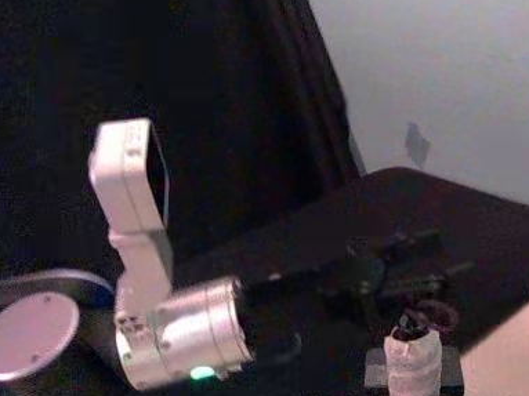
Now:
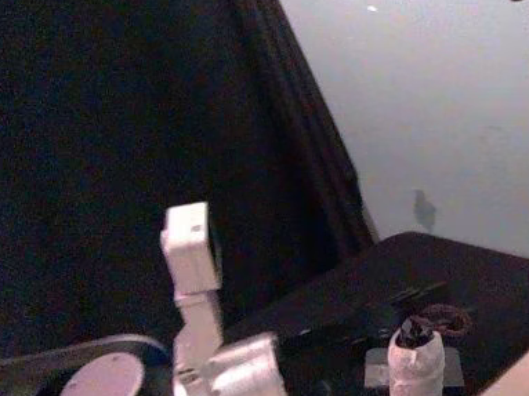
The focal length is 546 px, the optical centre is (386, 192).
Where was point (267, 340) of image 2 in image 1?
[228, 286]
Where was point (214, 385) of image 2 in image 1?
[163, 336]
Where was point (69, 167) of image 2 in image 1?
[23, 72]
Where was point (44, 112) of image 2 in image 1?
out of view
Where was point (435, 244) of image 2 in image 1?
[426, 182]
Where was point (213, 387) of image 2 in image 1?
[162, 338]
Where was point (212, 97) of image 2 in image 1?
[188, 3]
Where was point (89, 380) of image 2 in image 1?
[13, 323]
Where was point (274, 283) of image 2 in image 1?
[251, 212]
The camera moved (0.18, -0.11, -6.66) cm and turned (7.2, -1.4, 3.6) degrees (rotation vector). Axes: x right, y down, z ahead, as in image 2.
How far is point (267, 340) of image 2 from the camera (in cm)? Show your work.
Match in image 1: (228, 286)
Lens distortion: small
With the camera's turn undone = (228, 286) rotated by (-7.2, 1.4, -3.6) degrees = (246, 367)
Disparity in y = 367 − 340 = 27 px
Pixels from centre = 367 − 192 = 175 px
Depth = (focal length × move down − pixels from centre × move ahead) / disparity = (546 × (-0.11) − 175 × (-6.66)) / 27 = (-60.06 − (-1165.5)) / 27 = 1105.44 / 27 = 40.9 cm
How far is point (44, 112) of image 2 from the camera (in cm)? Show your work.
Match in image 1: out of view, so can't triangulate
Depth ≈ 79.8 cm
